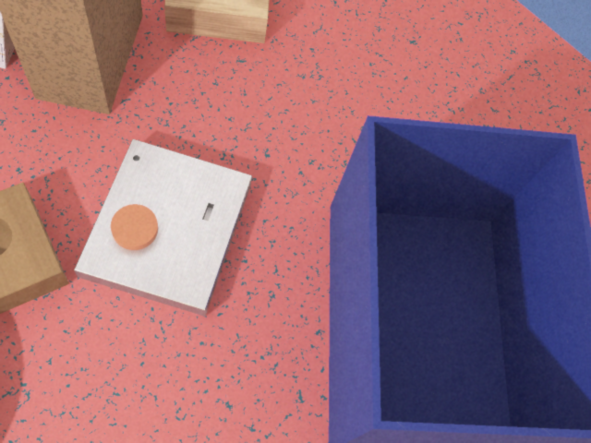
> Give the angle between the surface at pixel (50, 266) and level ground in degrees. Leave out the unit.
0
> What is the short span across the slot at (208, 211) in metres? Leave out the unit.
0.004
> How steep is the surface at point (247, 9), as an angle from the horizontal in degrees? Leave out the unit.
0
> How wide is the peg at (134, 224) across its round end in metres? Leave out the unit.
0.028
